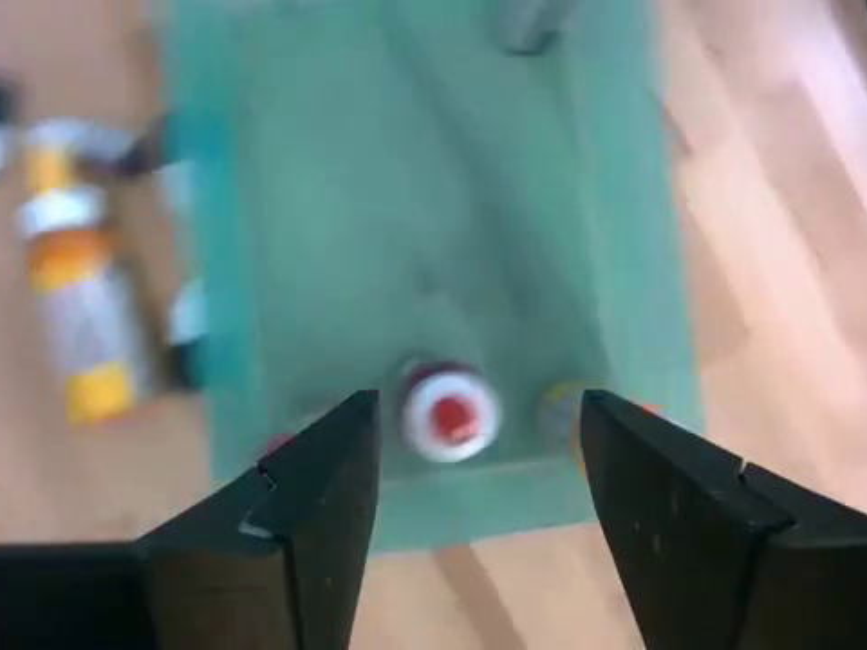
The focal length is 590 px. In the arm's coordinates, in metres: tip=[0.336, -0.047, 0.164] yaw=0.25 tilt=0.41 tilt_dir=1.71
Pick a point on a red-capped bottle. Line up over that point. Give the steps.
Red-capped bottle: pixel (450, 414)
Where the gripper would land: (459, 394)
Error right in the image ≈ -0.002 m
Error up in the image ≈ -0.006 m
Image right, in the arm's axes = (cos(yaw), sin(yaw)) = (cos(0.25), sin(0.25)) = (0.969, 0.247)
Image up, in the arm's axes = (-sin(yaw), cos(yaw)) = (-0.247, 0.969)
Move = error right × image right + error up × image up = -0.002 × (0.969, 0.247) + (-0.006) × (-0.247, 0.969) = (0.000, -0.006) m
Goal = tip + move = (0.336, -0.047) + (0.000, -0.006) = (0.336, -0.053) m
Length of the move = √(0.000² + (-0.006)²) = 0.006 m
Lined up before moving (within 0.02 m)? 0.006 < 0.02, so yes
